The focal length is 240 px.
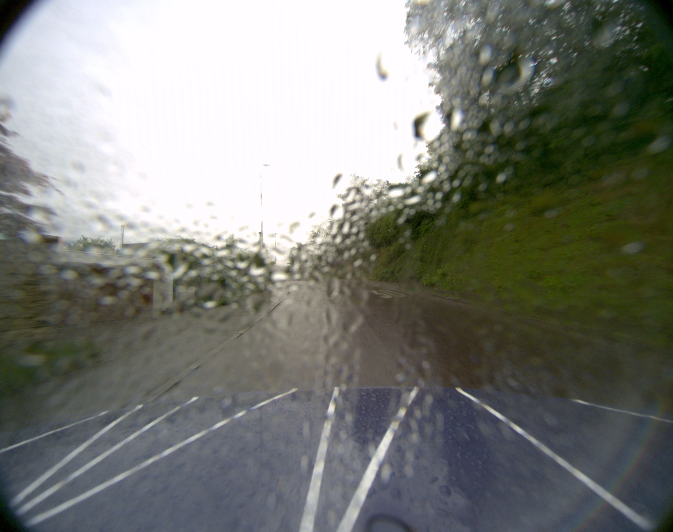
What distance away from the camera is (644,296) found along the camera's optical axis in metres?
5.15

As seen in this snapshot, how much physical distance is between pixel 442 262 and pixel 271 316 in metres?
11.0

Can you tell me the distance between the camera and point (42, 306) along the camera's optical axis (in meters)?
3.50

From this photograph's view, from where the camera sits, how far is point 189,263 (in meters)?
15.0

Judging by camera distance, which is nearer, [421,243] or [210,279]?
[210,279]

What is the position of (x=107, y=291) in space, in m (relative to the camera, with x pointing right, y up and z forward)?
(-10.69, -1.05, 10.94)

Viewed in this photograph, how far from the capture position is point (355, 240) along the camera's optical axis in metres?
36.4

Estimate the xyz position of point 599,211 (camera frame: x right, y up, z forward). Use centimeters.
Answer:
(774, 169, 698)

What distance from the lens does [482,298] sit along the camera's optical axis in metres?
9.60

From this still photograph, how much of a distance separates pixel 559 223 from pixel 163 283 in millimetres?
18029

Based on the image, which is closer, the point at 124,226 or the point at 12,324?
the point at 12,324

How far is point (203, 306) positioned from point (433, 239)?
1494 cm

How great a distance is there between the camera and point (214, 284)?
1372 cm

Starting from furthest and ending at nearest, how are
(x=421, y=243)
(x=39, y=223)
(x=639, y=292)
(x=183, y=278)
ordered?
(x=421, y=243) → (x=183, y=278) → (x=639, y=292) → (x=39, y=223)

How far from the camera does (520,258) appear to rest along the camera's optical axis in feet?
29.7

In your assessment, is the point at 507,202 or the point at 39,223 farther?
the point at 507,202

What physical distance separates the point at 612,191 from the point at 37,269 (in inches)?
519

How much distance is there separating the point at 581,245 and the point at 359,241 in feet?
93.3

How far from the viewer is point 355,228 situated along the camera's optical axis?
130 feet

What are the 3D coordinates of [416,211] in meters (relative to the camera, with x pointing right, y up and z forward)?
(6.82, 4.95, 20.39)

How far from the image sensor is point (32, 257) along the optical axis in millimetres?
3440

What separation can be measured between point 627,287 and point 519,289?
281cm

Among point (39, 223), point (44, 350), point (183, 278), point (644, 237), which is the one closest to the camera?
point (44, 350)
